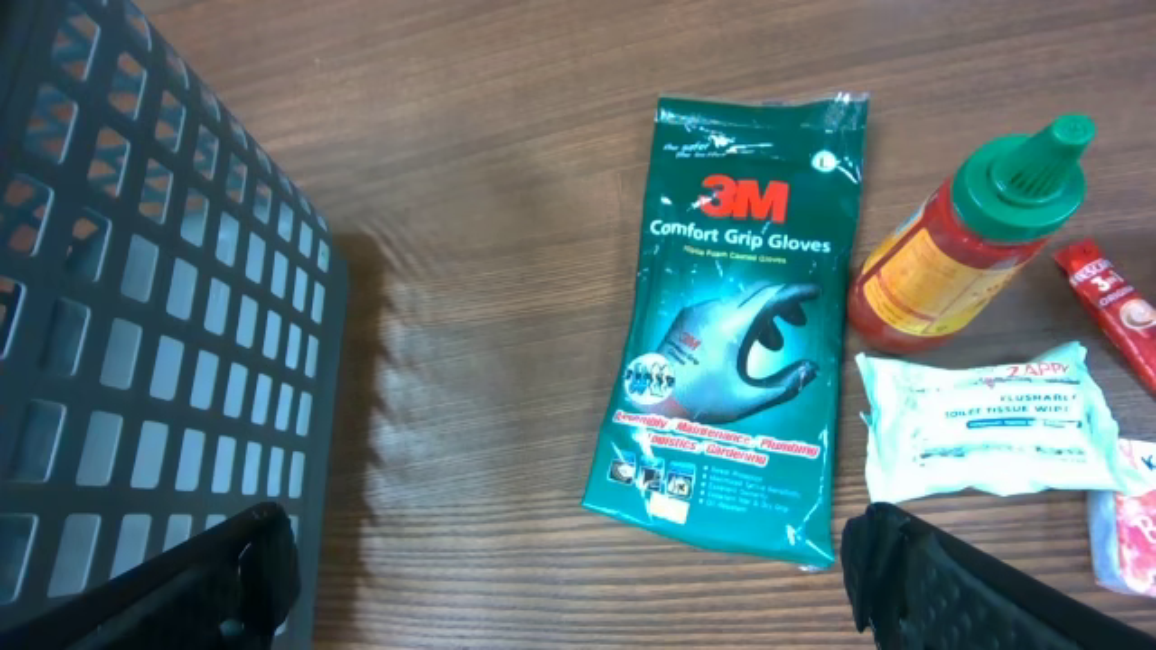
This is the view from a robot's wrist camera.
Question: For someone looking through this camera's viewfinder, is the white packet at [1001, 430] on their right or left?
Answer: Right.

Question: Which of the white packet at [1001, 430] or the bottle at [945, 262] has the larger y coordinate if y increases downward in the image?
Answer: The white packet.

